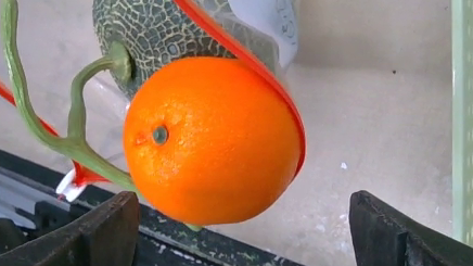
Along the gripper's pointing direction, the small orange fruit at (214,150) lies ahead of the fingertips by 0.7 inches.
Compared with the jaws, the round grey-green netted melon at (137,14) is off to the left.
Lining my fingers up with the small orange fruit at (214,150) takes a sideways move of 0.4 inches to the left.
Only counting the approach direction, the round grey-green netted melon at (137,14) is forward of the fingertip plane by 4.0 inches.
